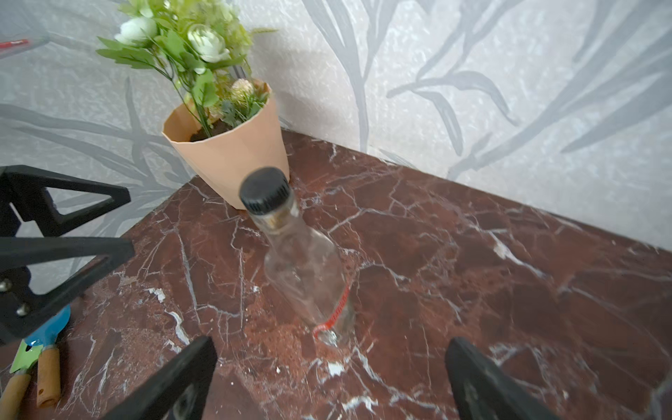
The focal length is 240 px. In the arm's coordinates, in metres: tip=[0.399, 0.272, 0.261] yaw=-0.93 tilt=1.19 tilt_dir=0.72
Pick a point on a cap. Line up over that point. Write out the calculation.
Cap: pixel (264, 189)
Going straight down, the gripper lands at: (369, 404)
Offset right in the image ~ -0.033 m
Offset up in the image ~ 0.071 m
Image right, in the arm's axes = (cos(yaw), sin(yaw)) = (cos(-0.93), sin(-0.93)) = (0.598, -0.802)
Image up, in the arm's axes = (-sin(yaw), cos(yaw)) = (0.802, 0.598)
Move = offset right * image right + offset up * image up = -0.033 * (0.598, -0.802) + 0.071 * (0.802, 0.598) = (0.037, 0.069) m
New position = tip + move = (0.399, 0.272) + (0.037, 0.069) = (0.436, 0.341) m
Length of the move = sqrt(0.037**2 + 0.069**2) = 0.078 m
Already lined up (within 0.02 m)? 0.078 >= 0.02, so no
